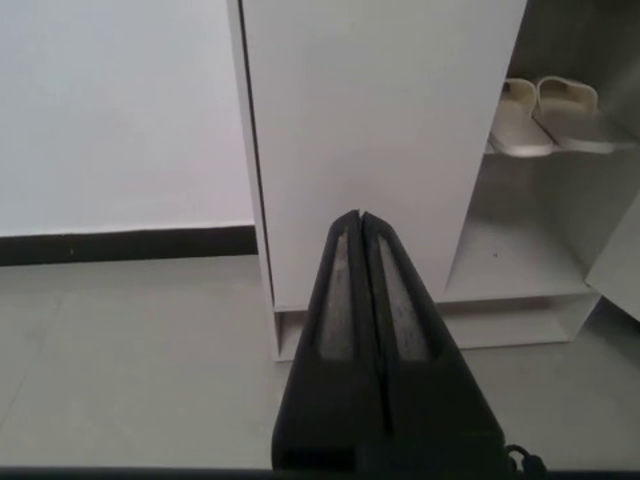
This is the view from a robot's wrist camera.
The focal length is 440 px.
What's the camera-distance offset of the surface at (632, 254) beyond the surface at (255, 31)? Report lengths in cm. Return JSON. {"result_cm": 22}
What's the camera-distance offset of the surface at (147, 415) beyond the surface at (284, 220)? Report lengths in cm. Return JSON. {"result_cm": 16}
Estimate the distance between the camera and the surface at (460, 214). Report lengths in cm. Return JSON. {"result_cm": 52}
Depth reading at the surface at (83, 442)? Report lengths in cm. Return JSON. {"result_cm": 62}
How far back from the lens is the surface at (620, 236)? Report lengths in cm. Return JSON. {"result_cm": 58}
